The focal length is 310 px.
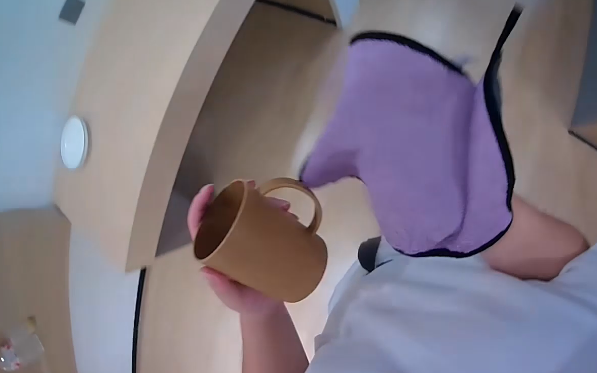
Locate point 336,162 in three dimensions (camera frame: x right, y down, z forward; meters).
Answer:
(0.032, -0.020, 0.259)

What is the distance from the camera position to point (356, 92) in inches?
8.08

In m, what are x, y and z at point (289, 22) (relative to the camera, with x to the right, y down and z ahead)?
(-0.076, -0.848, 1.479)

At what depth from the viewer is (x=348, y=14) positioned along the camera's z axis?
4.243 feet

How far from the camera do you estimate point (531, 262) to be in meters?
0.27

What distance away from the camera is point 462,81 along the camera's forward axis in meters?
0.23

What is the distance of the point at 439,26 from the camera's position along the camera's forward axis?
134.9cm

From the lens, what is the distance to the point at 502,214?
0.23 m

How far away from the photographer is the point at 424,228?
0.787ft

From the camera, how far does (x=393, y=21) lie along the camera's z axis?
1.42m

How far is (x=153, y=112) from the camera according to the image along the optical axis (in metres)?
0.73
